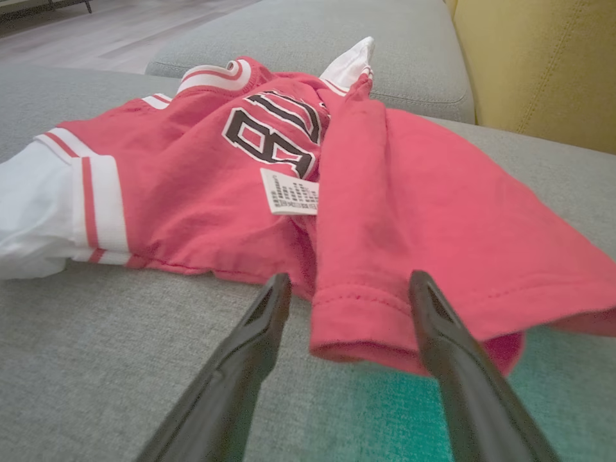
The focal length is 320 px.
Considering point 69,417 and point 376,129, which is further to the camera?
point 376,129

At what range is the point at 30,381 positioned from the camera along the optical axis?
0.388ft

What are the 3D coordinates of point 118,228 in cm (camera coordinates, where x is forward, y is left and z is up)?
(14.6, 8.1, 0.1)

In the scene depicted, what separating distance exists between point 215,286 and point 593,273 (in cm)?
14.9

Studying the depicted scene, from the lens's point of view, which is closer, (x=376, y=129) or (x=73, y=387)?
(x=73, y=387)

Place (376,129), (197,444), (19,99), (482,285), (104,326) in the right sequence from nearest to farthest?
(197,444) → (482,285) → (104,326) → (376,129) → (19,99)

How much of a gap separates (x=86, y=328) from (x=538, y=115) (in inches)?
19.47

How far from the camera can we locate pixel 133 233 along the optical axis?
147 mm

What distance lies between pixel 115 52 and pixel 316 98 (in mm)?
1851

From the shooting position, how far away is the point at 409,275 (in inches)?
4.31

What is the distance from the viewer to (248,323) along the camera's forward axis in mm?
88

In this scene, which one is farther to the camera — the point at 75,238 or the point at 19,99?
the point at 19,99

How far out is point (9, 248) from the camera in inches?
5.13

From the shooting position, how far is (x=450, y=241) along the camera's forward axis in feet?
0.40

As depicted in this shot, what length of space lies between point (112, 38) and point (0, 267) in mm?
2273

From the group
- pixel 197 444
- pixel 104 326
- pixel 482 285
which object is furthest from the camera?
pixel 104 326

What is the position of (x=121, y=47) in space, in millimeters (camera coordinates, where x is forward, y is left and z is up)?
(1761, 943, 930)

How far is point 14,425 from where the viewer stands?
4.25 inches

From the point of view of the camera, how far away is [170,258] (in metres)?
0.15

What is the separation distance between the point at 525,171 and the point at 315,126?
162 mm

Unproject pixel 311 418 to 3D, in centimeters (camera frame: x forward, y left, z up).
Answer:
(10.4, -0.1, -6.5)

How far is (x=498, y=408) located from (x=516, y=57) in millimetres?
507

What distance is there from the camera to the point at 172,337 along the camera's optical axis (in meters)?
0.13
